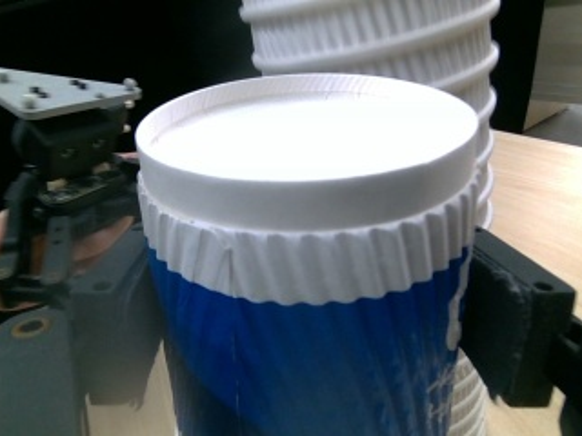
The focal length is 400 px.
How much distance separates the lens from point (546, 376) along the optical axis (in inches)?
2.95

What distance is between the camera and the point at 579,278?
311 millimetres

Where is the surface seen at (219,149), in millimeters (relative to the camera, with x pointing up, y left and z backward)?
(11, 12, -63)

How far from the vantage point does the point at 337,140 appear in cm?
6.5

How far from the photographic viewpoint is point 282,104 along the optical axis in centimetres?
8.4

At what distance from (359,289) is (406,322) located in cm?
1.1

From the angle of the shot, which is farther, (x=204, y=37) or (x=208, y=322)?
(x=204, y=37)

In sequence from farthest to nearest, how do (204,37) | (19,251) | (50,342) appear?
(204,37) > (19,251) > (50,342)

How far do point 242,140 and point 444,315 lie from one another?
4.5 cm

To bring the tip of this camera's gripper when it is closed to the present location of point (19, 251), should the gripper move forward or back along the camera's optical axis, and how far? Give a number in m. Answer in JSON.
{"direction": "forward", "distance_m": 0.064}

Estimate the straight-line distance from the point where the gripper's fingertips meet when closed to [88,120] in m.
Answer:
0.159

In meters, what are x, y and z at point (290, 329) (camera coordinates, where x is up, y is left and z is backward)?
(-0.017, 0.000, -0.059)

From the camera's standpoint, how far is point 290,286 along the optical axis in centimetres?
5.6

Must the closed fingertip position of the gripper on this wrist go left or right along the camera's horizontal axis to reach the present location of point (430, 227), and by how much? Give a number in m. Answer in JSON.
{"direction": "right", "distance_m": 0.019}

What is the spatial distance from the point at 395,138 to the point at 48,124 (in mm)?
195

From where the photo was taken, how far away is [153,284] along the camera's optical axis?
0.075 m

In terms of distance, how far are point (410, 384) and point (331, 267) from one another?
0.028m

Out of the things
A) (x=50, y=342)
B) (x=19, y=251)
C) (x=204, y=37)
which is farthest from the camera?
(x=204, y=37)

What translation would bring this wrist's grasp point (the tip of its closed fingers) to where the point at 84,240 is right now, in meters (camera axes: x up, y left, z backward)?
(-0.006, 0.118, -0.102)

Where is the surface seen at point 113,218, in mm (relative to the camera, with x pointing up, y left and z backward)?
(0, 107, -231)

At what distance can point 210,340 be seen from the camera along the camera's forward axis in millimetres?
63

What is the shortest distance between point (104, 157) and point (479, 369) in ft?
0.712

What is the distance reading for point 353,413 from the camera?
6.4 centimetres

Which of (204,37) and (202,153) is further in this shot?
(204,37)

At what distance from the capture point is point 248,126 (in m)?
0.073

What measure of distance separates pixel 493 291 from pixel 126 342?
69mm

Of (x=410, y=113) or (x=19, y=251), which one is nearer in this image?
(x=410, y=113)
